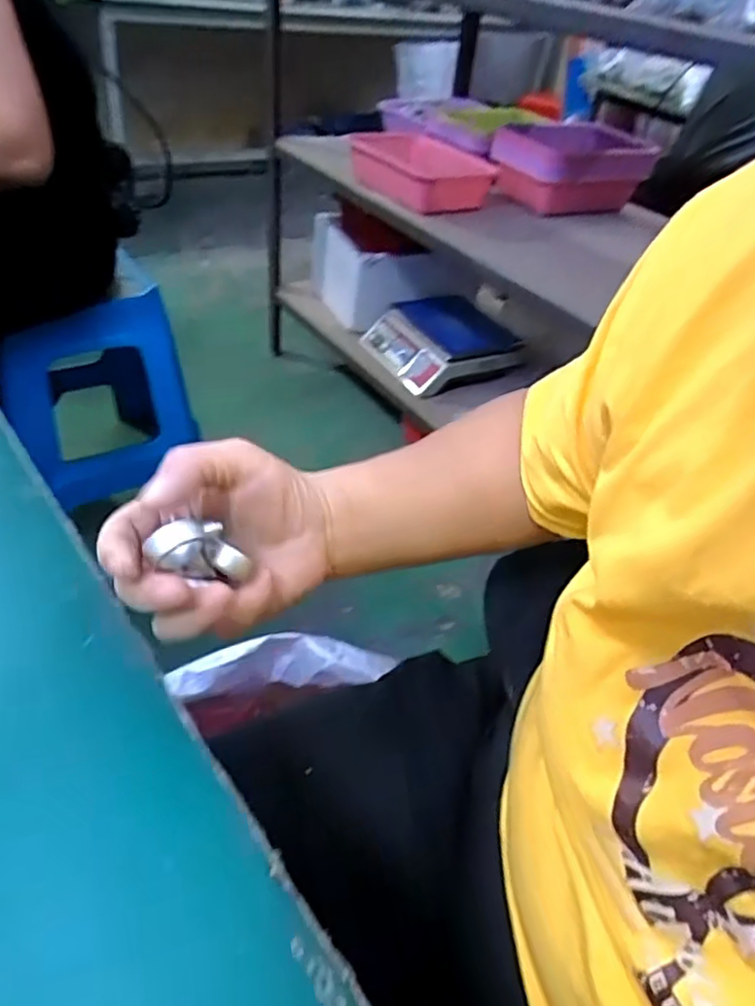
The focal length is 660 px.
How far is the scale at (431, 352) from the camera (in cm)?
160.8
